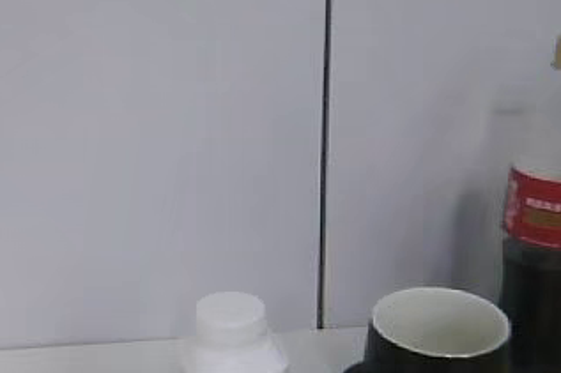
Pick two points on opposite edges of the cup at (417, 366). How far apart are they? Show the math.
Physical span ≈ 9.0 cm
Edges: (351, 366), (508, 366)
Apparent span = 508 - 351 = 157 px
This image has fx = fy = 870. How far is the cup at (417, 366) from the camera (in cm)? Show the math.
Distance = focal length * physical span / apparent span = 870 * 9.0 / 157 = 49.9 cm
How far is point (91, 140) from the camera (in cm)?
60.1
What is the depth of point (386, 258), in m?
0.658
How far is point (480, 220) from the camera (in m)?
0.649
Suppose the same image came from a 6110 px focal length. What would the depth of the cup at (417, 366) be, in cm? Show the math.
Distance = focal length * physical span / apparent span = 6110 * 9.0 / 157 = 350.3 cm
